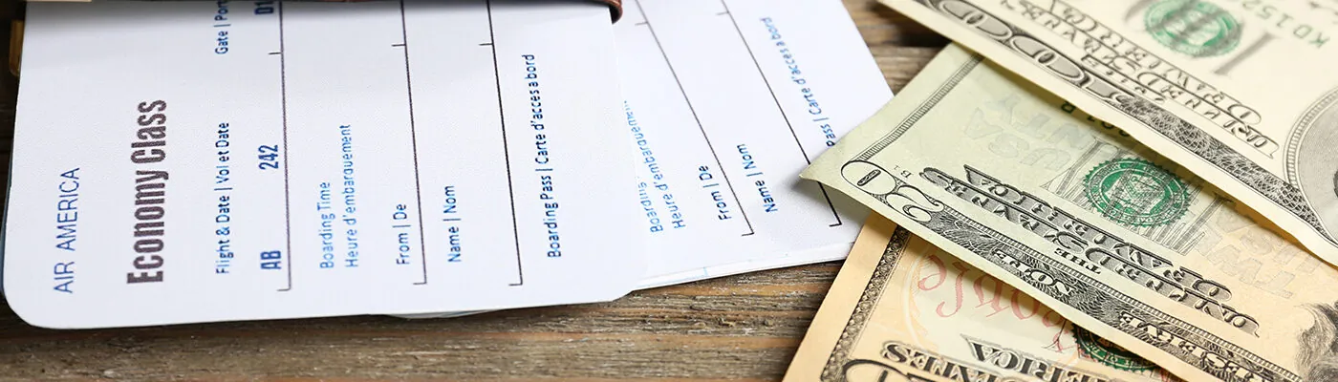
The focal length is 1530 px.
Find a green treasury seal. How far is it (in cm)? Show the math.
Location: (1136, 193)
Edge pixels: (1084, 181), (1188, 203)
Size in the image = √((1188 − 1084)² + (203 − 181)²) = 106 px
Real size ≈ 1.6 cm
Depth = focal length × real size ÷ size in the image = 1530 × 1.6 ÷ 106 = 23.1 cm
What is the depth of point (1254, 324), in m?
0.224
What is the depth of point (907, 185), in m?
0.232
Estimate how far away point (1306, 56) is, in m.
0.258
